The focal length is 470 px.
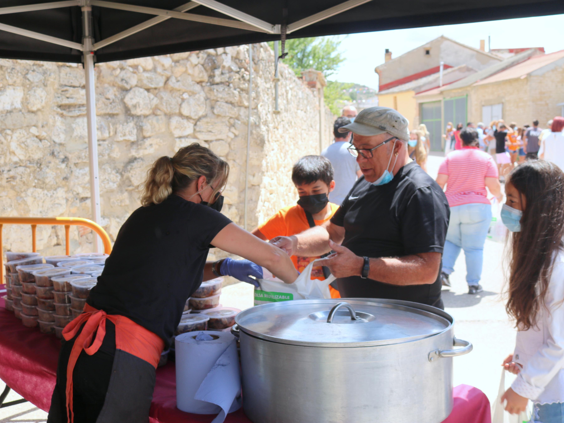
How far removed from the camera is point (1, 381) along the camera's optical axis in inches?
129

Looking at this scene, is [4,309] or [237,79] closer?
[4,309]

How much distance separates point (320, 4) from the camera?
7.64 feet

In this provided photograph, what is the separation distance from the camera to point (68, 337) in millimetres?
1550

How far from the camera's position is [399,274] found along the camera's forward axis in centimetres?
176

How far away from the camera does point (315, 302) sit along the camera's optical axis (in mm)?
1484

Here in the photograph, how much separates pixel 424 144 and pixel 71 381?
6417 mm

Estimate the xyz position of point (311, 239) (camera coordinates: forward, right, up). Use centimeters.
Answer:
(227, 14, -14)

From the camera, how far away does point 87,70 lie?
10.6ft

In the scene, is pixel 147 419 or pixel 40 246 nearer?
pixel 147 419

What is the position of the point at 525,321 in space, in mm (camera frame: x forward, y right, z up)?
(1672, 873, -396)

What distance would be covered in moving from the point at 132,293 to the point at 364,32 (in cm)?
170

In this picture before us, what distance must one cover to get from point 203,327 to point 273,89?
5326 mm

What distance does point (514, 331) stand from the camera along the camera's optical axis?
13.2 feet

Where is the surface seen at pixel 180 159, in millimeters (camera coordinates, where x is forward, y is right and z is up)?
(1657, -354, 180)

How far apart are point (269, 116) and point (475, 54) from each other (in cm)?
3746

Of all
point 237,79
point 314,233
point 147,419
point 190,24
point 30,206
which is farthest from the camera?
point 237,79

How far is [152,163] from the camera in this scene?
5.07 m

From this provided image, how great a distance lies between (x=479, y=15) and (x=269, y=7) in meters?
1.01

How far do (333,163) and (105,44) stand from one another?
2.57 meters

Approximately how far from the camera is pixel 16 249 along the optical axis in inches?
163

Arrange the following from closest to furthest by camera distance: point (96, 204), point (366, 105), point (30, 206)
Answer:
point (96, 204)
point (30, 206)
point (366, 105)

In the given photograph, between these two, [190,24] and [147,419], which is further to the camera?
[190,24]
